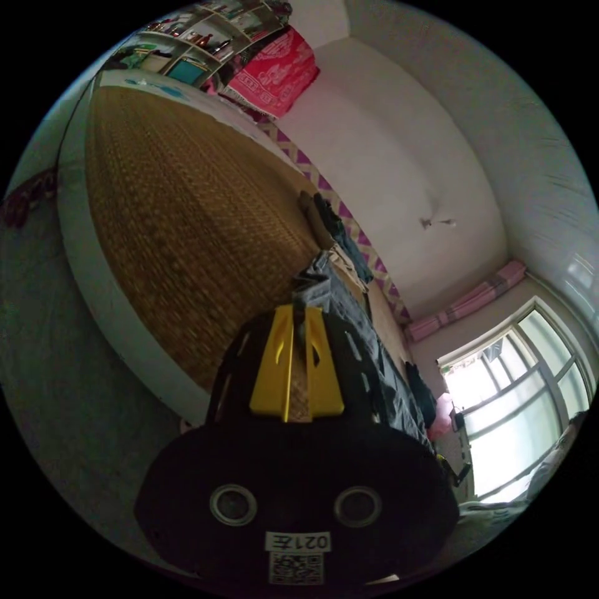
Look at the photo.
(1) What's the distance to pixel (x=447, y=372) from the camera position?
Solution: Around 1.681 meters
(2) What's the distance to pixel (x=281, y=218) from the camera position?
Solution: Around 0.403 meters
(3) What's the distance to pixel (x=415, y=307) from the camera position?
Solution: Around 2.337 meters
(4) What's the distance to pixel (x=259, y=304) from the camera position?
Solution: Around 0.204 meters
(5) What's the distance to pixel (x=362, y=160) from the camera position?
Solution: Around 1.579 meters
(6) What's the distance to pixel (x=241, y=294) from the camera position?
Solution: Around 0.187 meters
